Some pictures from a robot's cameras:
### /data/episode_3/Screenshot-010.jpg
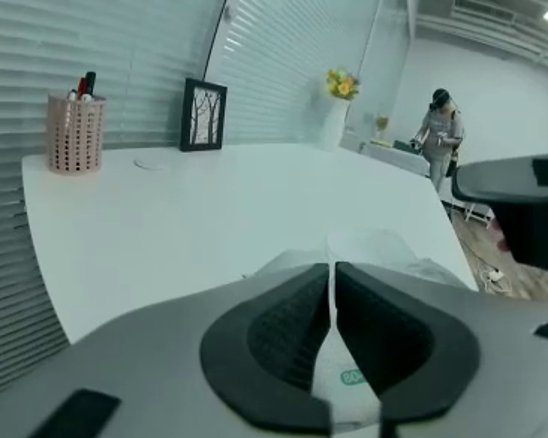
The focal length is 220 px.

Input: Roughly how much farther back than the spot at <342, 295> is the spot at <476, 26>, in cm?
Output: 132.4 centimeters
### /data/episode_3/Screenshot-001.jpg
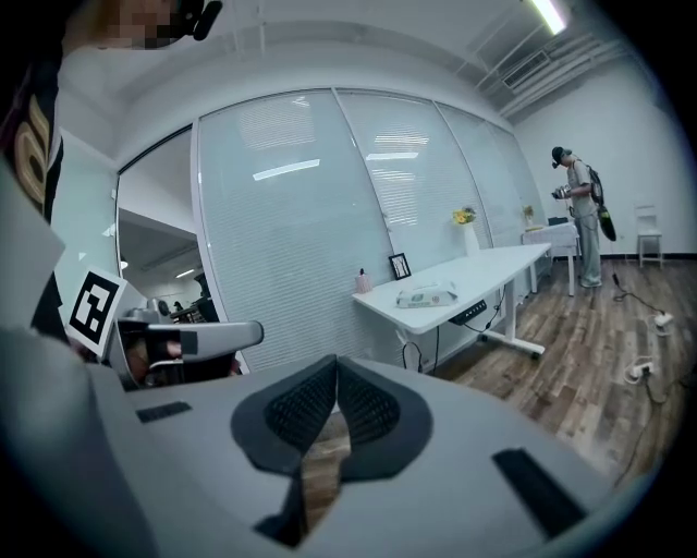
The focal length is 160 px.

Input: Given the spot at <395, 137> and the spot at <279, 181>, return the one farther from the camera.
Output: the spot at <395, 137>
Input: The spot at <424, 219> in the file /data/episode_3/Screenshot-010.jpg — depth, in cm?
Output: 40.8 centimeters
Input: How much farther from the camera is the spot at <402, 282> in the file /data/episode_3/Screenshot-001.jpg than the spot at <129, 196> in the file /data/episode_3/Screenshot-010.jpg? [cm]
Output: 58.9 centimeters
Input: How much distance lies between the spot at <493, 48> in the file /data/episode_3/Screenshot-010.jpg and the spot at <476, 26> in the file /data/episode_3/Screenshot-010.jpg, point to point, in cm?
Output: 55.9 centimeters
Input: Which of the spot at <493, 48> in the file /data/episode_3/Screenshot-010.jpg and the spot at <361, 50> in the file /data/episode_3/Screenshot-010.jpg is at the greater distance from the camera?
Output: the spot at <493, 48> in the file /data/episode_3/Screenshot-010.jpg
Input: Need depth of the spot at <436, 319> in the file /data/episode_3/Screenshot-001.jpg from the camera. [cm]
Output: 36.8 centimeters
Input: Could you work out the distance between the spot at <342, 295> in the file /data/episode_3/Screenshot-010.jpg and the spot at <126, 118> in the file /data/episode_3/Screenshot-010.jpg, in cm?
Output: 45.4 centimeters
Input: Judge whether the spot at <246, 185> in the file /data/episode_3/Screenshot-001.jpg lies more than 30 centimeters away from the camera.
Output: yes
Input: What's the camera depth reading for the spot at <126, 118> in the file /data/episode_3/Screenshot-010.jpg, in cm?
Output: 36.9 centimeters
